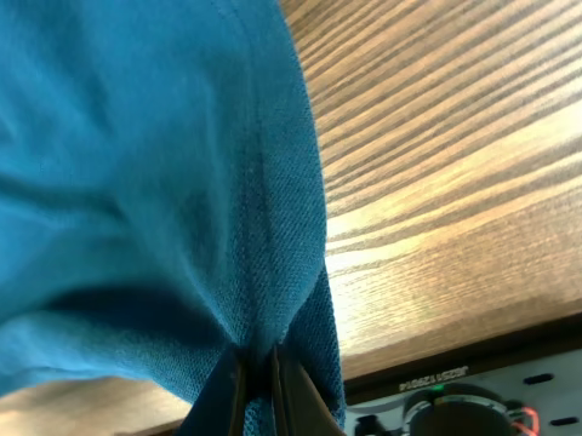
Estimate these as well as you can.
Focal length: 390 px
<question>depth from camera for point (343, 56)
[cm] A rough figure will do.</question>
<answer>19</answer>
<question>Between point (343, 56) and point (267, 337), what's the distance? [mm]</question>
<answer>150</answer>
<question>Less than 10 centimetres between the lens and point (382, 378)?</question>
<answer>no</answer>
